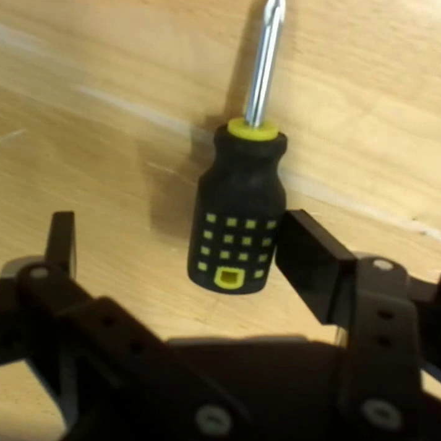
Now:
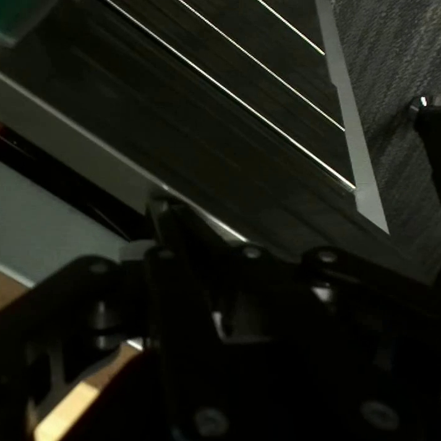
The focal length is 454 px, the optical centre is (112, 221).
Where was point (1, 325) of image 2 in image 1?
on the gripper
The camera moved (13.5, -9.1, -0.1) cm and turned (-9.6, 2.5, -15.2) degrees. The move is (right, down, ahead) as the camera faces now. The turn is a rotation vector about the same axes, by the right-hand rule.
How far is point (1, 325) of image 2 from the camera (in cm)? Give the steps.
Match in image 1: it moves with the camera, so can't triangulate
Estimated depth ≈ 9.6 cm
